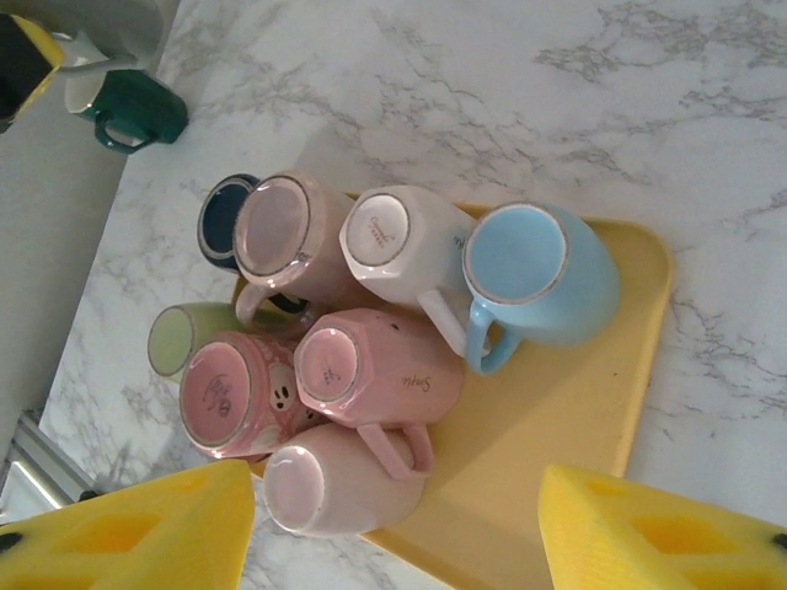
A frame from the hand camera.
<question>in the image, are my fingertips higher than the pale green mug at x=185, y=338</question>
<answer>No</answer>
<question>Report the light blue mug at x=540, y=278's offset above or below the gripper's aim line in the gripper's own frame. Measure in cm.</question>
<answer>Down by 2.0 cm</answer>
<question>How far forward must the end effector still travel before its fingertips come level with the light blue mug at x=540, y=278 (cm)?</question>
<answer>About 15.7 cm</answer>
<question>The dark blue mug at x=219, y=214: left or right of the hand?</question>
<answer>Left</answer>
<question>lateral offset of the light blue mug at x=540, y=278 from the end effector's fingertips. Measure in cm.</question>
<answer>Right by 7.2 cm</answer>
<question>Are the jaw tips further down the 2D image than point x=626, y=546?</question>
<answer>No</answer>
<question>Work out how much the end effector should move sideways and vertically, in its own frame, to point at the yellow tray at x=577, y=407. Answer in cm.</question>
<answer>Right by 11.9 cm / down by 12.7 cm</answer>
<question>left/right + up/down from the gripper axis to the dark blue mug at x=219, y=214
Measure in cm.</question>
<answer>Left by 15.3 cm / down by 3.4 cm</answer>
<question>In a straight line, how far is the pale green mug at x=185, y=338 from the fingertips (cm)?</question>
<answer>About 32.6 cm</answer>
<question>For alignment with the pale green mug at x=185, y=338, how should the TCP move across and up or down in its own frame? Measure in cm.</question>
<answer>Left by 16.5 cm / down by 11.3 cm</answer>
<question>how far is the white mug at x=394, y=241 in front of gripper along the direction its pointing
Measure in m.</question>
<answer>About 0.205 m</answer>
